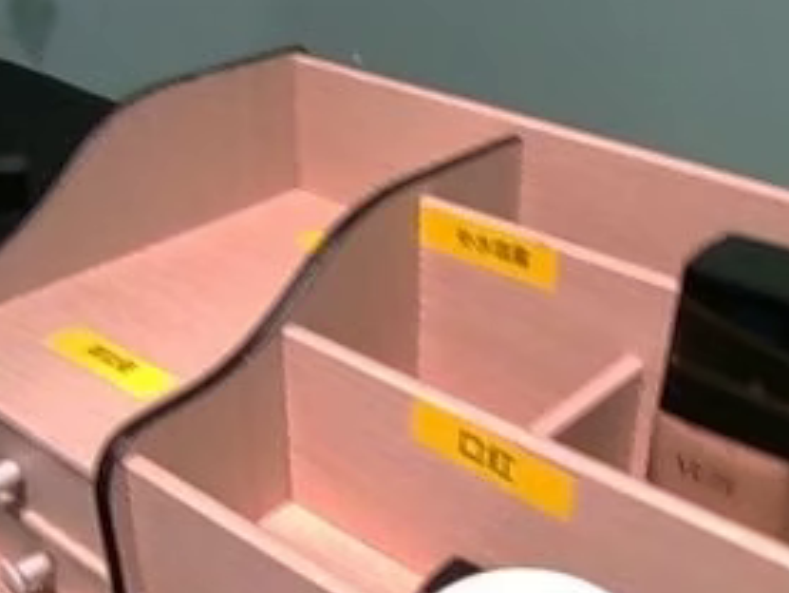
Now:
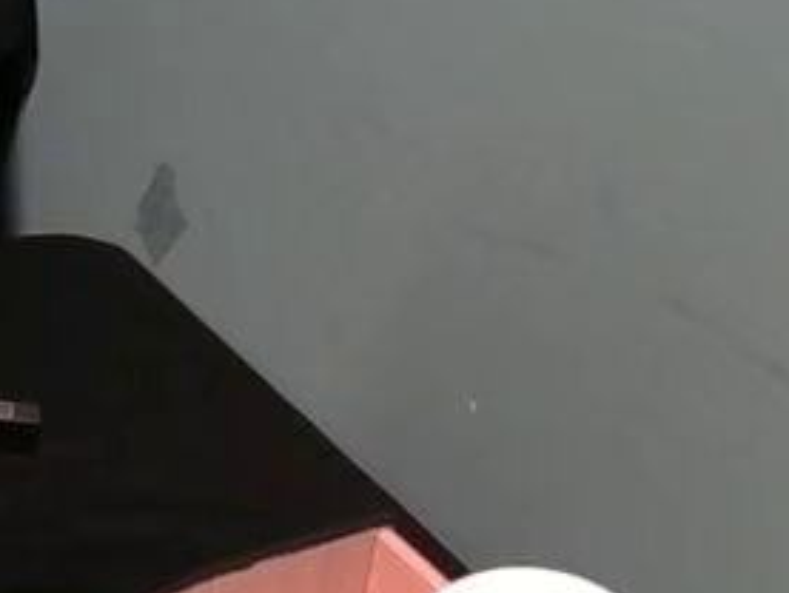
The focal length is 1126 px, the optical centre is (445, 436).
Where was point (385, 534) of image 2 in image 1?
[299, 57]
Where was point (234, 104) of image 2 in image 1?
out of view
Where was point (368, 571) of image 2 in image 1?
[293, 96]
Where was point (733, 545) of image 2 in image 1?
[597, 79]
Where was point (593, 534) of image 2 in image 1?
hidden
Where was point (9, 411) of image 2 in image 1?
out of view
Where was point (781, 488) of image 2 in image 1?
[623, 8]
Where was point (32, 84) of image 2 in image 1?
out of view
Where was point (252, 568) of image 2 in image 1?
[197, 81]
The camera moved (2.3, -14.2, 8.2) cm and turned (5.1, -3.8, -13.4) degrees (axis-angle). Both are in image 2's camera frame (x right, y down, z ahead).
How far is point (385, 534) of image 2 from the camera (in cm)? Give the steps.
In image 1: (299, 57)
Lens distortion: small
With the camera's turn undone = (299, 57) rotated by (-5.1, 3.8, 13.4) degrees = (454, 152)
Shift in y = 152 − 534 = -382 px
Pixels from centre = 152 − 436 = -284 px
Depth = (focal length × move down − pixels from centre × move ahead) ÷ shift = (1126 × (-14.2) − (-284) × 8.2) ÷ (-382) = (-15989.2 − (-2328.8)) ÷ (-382) = -13660.4 ÷ (-382) = 35.8 cm
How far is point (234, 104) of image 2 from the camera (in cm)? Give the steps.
In image 1: out of view, so can't triangulate
Depth by eye ≈ 68.9 cm
